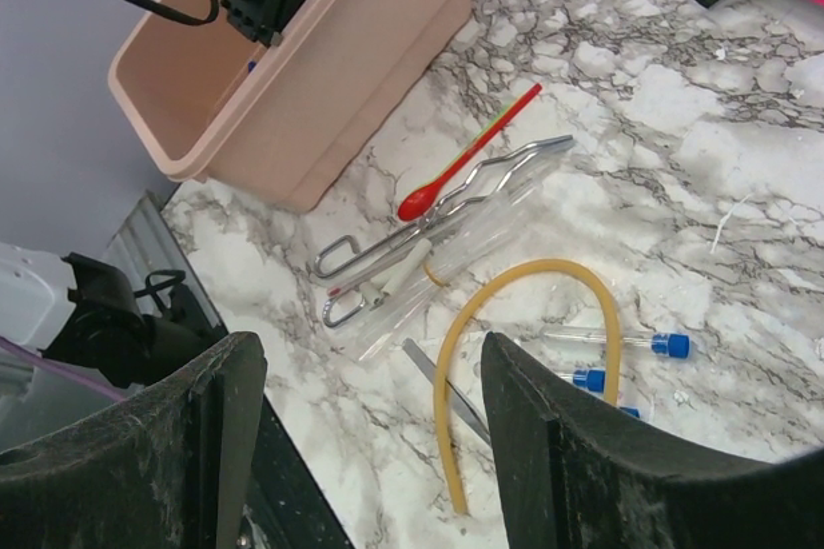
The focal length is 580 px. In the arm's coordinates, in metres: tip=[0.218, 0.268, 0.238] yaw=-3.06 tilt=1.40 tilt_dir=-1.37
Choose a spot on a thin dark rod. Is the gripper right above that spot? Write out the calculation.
Thin dark rod: at (465, 412)
Spot straight below the gripper: (617, 466)
Gap right in the picture ≈ -0.086 m
Gap up in the picture ≈ 0.042 m
Picture right, in the arm's axes = (cos(yaw), sin(yaw)) = (cos(-3.06), sin(-3.06)) = (-0.997, -0.082)
Picture up, in the arm's axes = (-sin(yaw), cos(yaw)) = (0.082, -0.997)
Move = gap right · picture right + gap up · picture up = -0.086 · (-0.997, -0.082) + 0.042 · (0.082, -0.997) = (0.089, -0.035) m
New position = tip + move = (0.218, 0.268) + (0.089, -0.035) = (0.307, 0.233) m
Length of the move = √(0.089² + (-0.035)²) = 0.096 m
Lined up (within 0.02 m)? 0.096 ≥ 0.02, so no
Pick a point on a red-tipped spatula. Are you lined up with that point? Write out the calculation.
Red-tipped spatula: at (462, 163)
Spot straight below the gripper: (617, 466)
Gap right in the picture ≈ -0.072 m
Gap up in the picture ≈ 0.232 m
Picture right, in the arm's axes = (cos(yaw), sin(yaw)) = (cos(-3.06), sin(-3.06)) = (-0.997, -0.082)
Picture up, in the arm's axes = (-sin(yaw), cos(yaw)) = (0.082, -0.997)
Move = gap right · picture right + gap up · picture up = -0.072 · (-0.997, -0.082) + 0.232 · (0.082, -0.997) = (0.091, -0.225) m
New position = tip + move = (0.218, 0.268) + (0.091, -0.225) = (0.309, 0.043) m
Length of the move = √(0.091² + (-0.225)²) = 0.243 m
Lined up (within 0.02 m)? 0.243 ≥ 0.02, so no
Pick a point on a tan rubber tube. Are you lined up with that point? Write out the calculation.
Tan rubber tube: at (529, 271)
Spot straight below the gripper: (617, 466)
Gap right in the picture ≈ -0.032 m
Gap up in the picture ≈ 0.127 m
Picture right, in the arm's axes = (cos(yaw), sin(yaw)) = (cos(-3.06), sin(-3.06)) = (-0.997, -0.082)
Picture up, in the arm's axes = (-sin(yaw), cos(yaw)) = (0.082, -0.997)
Move = gap right · picture right + gap up · picture up = -0.032 · (-0.997, -0.082) + 0.127 · (0.082, -0.997) = (0.042, -0.124) m
New position = tip + move = (0.218, 0.268) + (0.042, -0.124) = (0.260, 0.144) m
Length of the move = √(0.042² + (-0.124)²) = 0.131 m
Lined up (within 0.02 m)? 0.131 ≥ 0.02, so no
